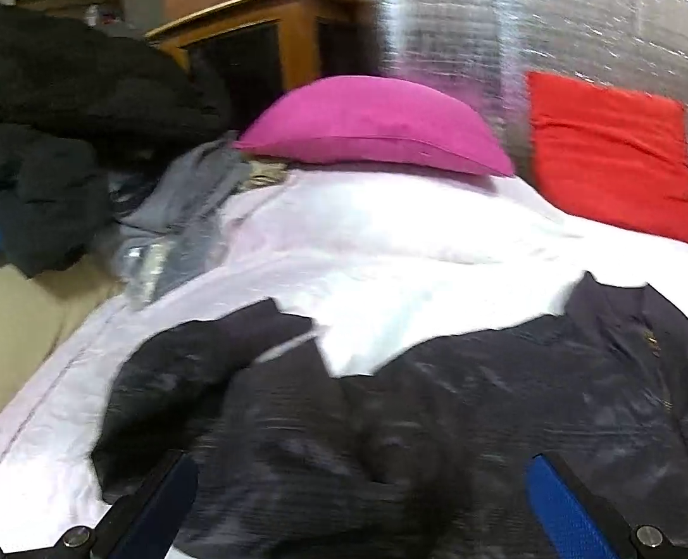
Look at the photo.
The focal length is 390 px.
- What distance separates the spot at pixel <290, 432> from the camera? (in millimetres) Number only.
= 192
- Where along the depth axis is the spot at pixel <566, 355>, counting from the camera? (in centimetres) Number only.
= 27.8
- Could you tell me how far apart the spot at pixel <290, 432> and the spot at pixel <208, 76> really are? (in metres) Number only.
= 0.709
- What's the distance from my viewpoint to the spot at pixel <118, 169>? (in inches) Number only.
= 18.2
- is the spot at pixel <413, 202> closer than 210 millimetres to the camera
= no
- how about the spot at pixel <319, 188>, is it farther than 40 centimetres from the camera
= yes
